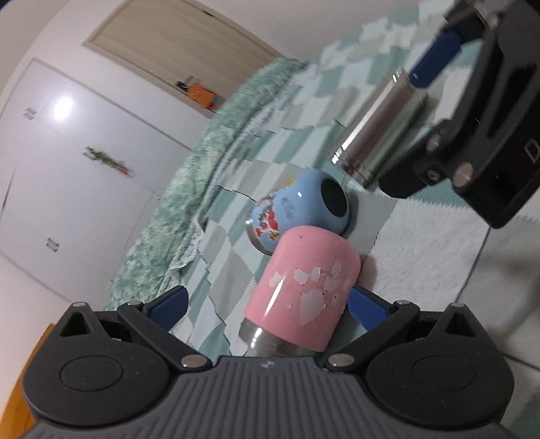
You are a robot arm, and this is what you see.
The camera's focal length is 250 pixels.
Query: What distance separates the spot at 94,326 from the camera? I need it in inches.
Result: Approximately 2.6 in
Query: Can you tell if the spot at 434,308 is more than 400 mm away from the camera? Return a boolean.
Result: False
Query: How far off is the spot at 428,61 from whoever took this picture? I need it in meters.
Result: Approximately 0.124 m
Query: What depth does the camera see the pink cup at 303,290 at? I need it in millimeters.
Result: Approximately 192 mm
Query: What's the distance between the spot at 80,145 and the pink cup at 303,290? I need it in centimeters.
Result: Approximately 220.9 cm
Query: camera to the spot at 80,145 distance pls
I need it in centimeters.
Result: Approximately 158.2 cm
